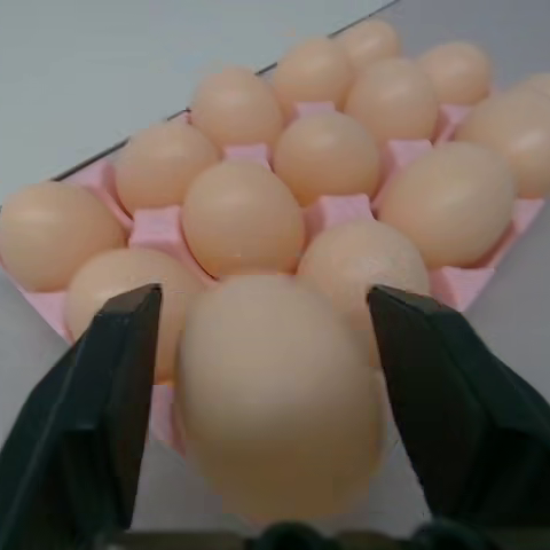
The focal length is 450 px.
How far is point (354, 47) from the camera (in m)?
0.219
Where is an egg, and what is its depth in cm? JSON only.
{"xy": [280, 398], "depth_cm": 7.8}
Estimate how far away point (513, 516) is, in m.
0.063
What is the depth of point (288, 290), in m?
0.093
